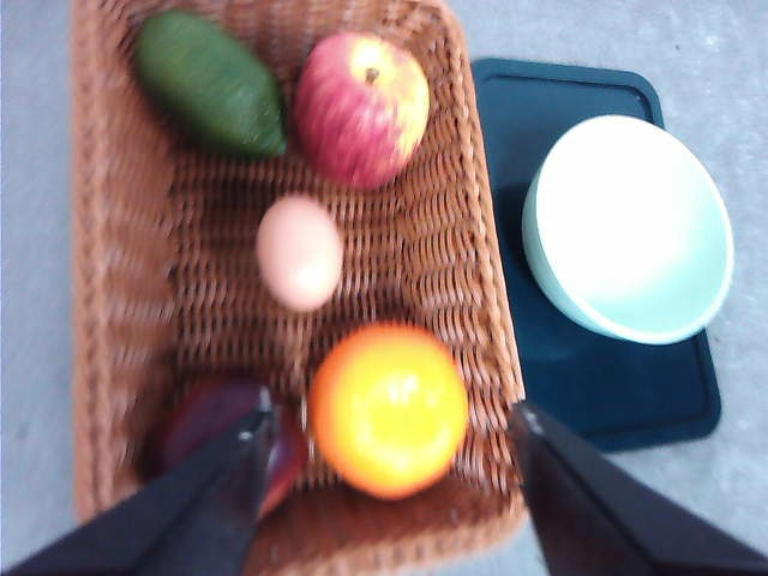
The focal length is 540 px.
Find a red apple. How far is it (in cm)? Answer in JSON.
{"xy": [361, 108], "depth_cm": 26.1}
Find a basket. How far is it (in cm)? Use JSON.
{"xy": [474, 257], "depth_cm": 29.1}
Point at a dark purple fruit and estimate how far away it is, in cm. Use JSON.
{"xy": [198, 425], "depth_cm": 22.3}
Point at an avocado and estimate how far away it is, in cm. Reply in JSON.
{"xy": [210, 82], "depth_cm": 25.9}
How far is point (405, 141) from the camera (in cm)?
28.0
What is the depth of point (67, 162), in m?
0.293
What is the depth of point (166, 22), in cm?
25.7
